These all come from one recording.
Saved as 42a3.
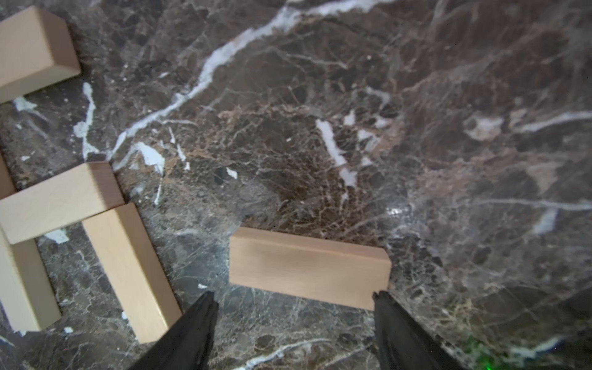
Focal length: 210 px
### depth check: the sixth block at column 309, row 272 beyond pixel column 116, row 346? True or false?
false

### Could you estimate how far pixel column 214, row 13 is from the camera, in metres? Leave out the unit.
0.111

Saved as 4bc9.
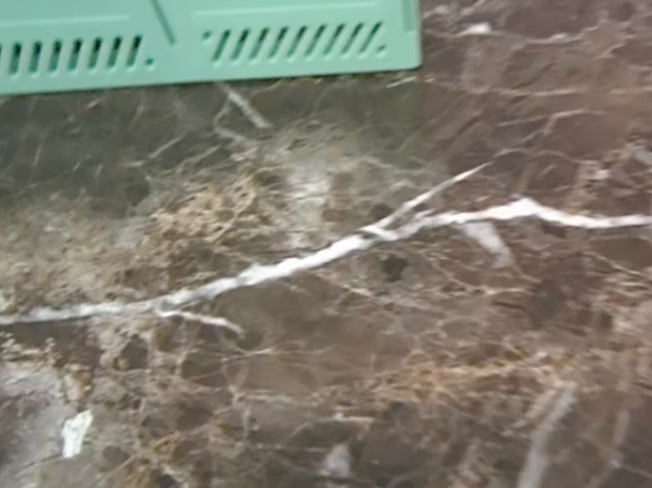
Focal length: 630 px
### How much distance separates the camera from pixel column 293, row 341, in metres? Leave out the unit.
0.185

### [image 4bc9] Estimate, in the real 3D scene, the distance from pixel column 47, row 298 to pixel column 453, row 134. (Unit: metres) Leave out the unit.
0.132

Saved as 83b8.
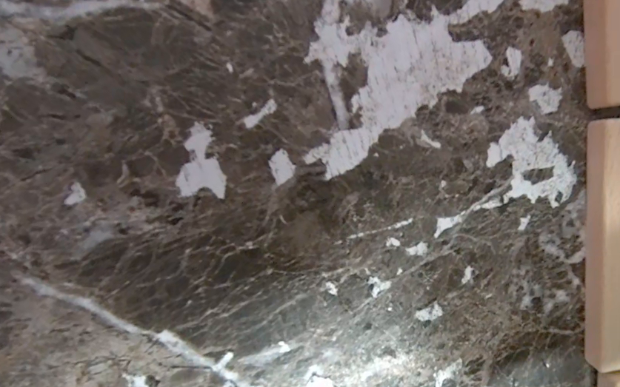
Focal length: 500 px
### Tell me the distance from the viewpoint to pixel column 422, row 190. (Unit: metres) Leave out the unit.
0.174

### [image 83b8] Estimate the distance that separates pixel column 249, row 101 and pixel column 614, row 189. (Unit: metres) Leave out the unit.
0.125

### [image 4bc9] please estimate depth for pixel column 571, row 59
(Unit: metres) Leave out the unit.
0.229

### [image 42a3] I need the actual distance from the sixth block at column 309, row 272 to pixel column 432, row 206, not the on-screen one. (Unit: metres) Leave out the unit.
0.075

